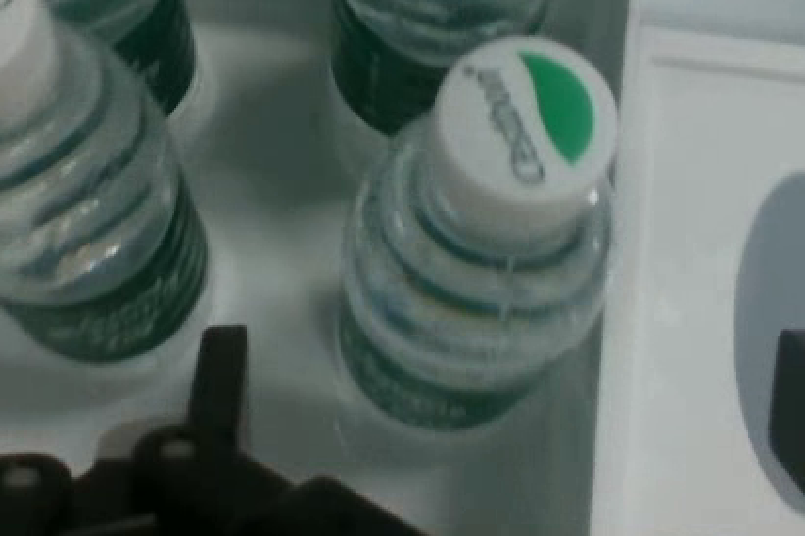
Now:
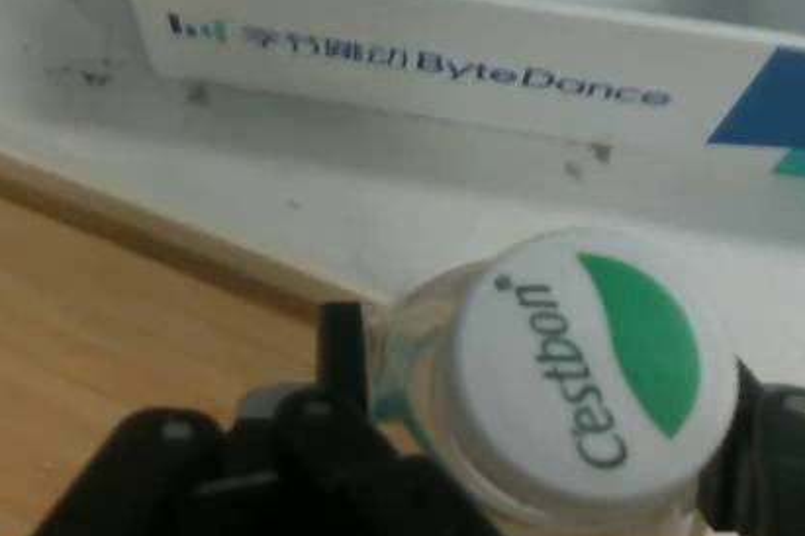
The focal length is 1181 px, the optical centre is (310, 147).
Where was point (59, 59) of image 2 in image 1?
out of view
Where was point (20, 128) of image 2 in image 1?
out of view
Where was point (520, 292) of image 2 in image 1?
moved
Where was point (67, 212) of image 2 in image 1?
out of view
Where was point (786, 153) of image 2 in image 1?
out of view
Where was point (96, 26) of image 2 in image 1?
out of view
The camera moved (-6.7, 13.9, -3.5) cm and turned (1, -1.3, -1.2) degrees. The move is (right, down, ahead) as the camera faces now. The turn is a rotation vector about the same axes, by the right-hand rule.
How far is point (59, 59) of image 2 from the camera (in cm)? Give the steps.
In image 1: out of view, so can't triangulate
Depth by eye ~ 40.4 cm
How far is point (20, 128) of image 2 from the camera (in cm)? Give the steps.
In image 1: out of view, so can't triangulate
Depth by eye ~ 39.5 cm
